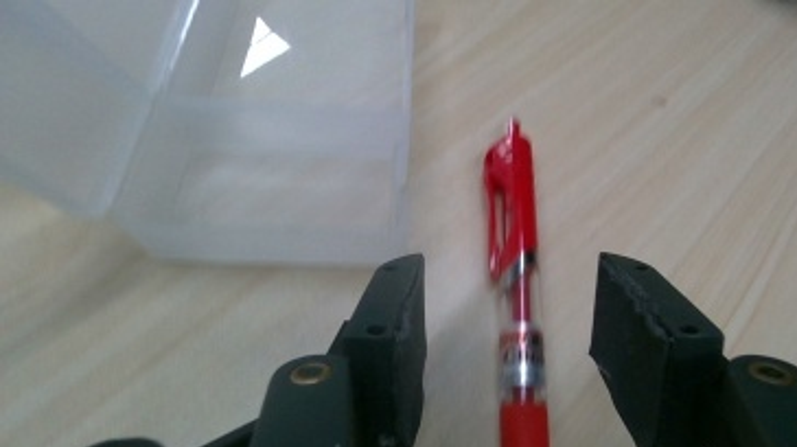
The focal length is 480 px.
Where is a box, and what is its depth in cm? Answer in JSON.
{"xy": [204, 115], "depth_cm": 15.9}
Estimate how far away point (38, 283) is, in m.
0.126
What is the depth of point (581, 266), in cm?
14.9
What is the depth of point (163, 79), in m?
0.165
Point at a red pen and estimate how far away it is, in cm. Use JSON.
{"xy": [506, 176], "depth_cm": 15.0}
